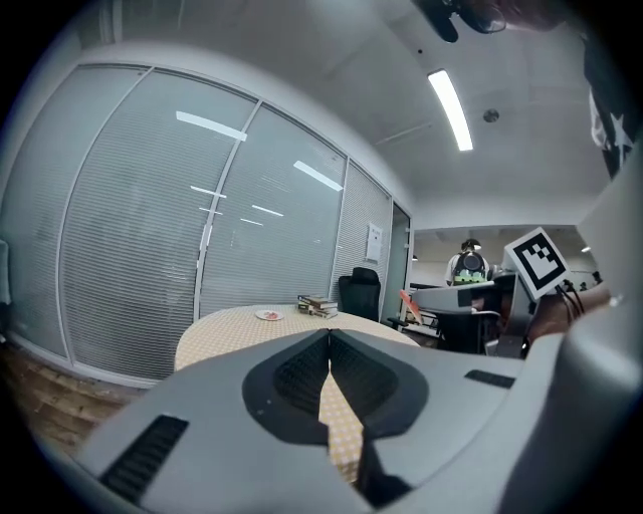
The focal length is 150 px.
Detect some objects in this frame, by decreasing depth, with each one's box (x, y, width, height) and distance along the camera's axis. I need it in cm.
1. white paper sign: [366, 223, 17, 40]; 193.8 cm
2. black office chair: [339, 267, 42, 54]; 150.6 cm
3. stack of books: [297, 295, 41, 24]; 86.6 cm

